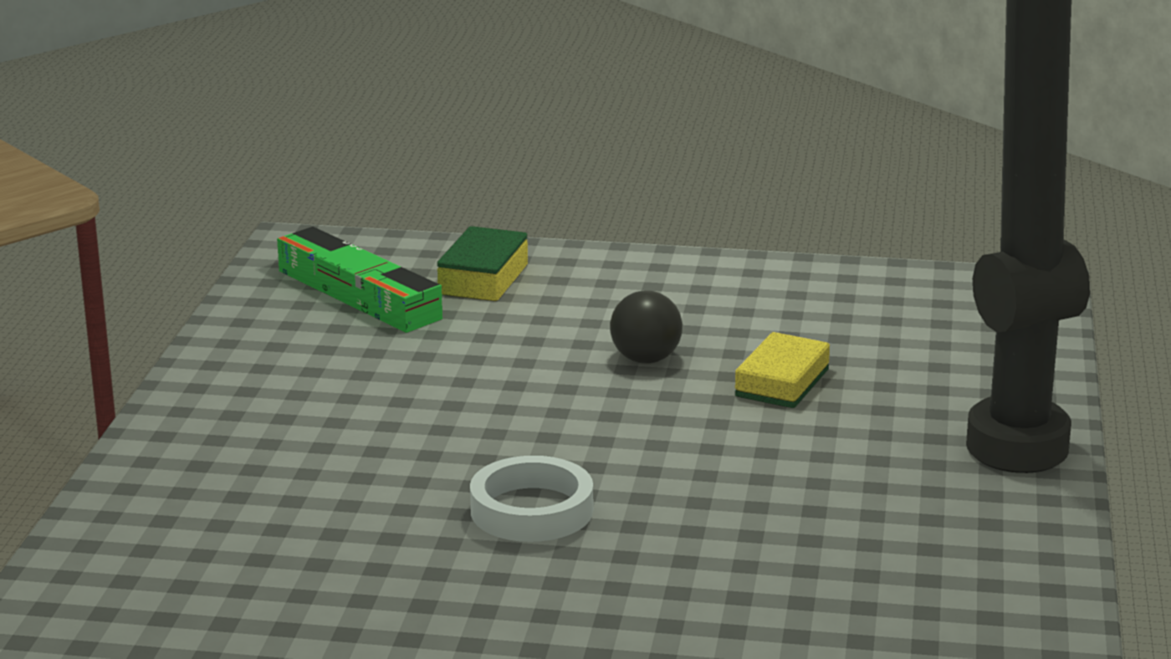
- Quick one: depth of the ball seen at [646, 326]? Give it in cm. Roughly is fine.
= 210
- How far does the spot at [1086, 145] lie from the point of view of this shot? Give it in cm. Roughly is fine.
= 459
- Say the depth of the sponge seen at [483, 263]. Give it in cm. Roughly is fine.
= 226
- How far is the spot at [17, 584] from me, looking through this camera? Give it in cm. Roughly is fine.
= 179
- farther from camera: the spot at [374, 312] or the spot at [745, 109]?
= spot at [745, 109]
- I'm checking: the spot at [761, 131] further than 320 cm from the camera?
= yes
- Has the spot at [750, 239] got more than 800 cm of space between it and the camera?
= no
